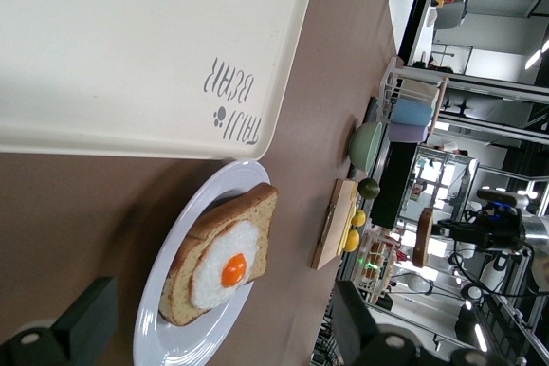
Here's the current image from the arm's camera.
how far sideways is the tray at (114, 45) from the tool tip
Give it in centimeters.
It's 7 cm to the left.
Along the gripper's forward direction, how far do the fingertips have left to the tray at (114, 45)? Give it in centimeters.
Looks like 6 cm.
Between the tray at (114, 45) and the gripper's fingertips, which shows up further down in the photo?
In the photo, the gripper's fingertips appear further down.
